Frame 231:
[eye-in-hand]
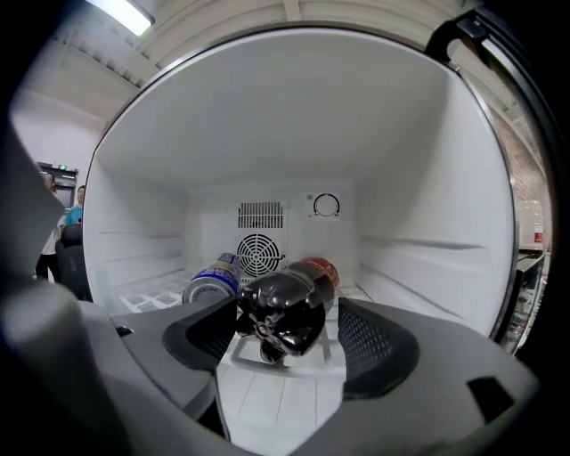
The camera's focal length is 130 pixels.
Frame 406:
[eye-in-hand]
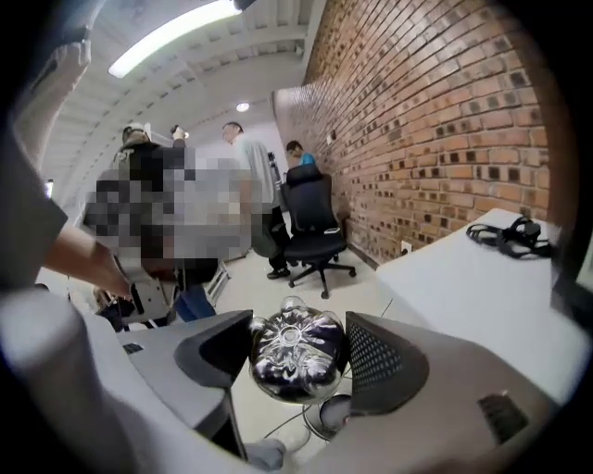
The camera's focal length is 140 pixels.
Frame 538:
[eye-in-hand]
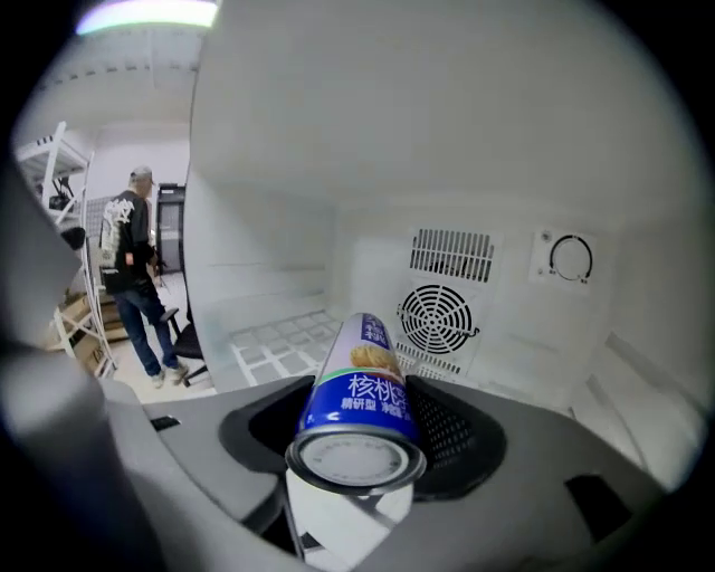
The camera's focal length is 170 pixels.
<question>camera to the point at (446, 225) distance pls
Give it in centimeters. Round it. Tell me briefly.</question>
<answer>The point at (446, 225) sits about 17 cm away.</answer>
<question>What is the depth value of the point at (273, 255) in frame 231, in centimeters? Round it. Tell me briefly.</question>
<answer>Around 24 cm.</answer>
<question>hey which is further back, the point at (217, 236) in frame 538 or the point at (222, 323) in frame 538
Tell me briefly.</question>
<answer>I'd go with the point at (222, 323) in frame 538.</answer>
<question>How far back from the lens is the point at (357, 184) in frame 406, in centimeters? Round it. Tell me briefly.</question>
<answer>Looks like 124 cm.</answer>
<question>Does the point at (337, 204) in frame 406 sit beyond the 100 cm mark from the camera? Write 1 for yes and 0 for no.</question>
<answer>1</answer>
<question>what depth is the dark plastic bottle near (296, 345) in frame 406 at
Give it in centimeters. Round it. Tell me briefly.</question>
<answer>I'd say 8 cm.</answer>
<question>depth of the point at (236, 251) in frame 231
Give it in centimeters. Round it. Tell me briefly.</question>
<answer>I'd say 25 cm.</answer>
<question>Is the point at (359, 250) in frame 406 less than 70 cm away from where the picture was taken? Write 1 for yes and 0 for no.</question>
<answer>0</answer>
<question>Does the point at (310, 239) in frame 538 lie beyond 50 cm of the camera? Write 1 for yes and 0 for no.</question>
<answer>0</answer>
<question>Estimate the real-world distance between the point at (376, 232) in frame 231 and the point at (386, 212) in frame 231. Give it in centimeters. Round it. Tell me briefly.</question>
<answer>Straight line: 3 cm.</answer>
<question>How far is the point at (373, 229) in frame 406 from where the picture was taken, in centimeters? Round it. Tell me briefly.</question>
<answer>The point at (373, 229) in frame 406 sits about 118 cm away.</answer>
